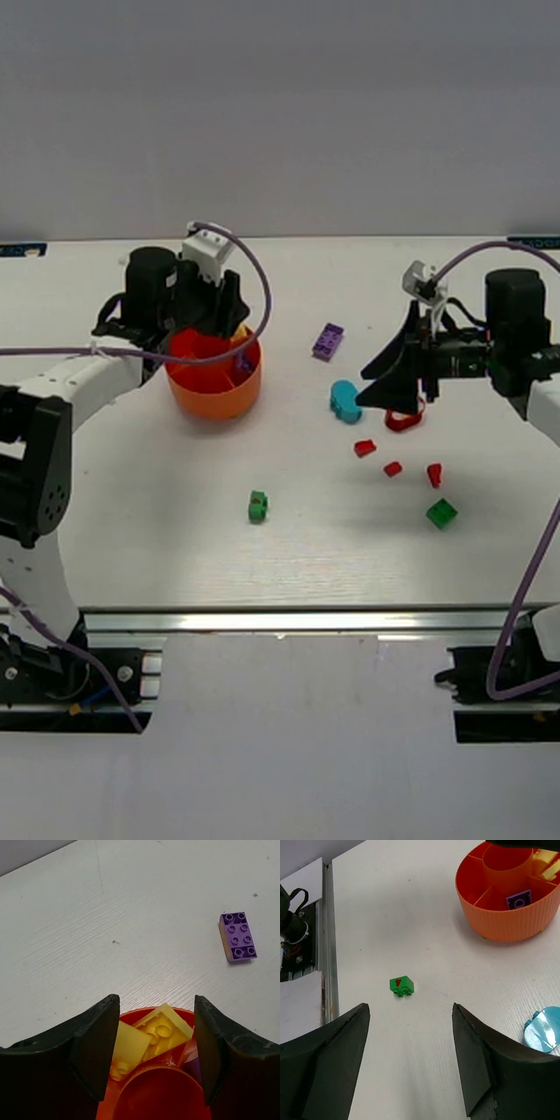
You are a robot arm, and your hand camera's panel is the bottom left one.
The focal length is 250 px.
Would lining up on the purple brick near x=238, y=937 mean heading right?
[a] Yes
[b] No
a
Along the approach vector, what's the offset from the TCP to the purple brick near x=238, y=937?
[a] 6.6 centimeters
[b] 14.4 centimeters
b
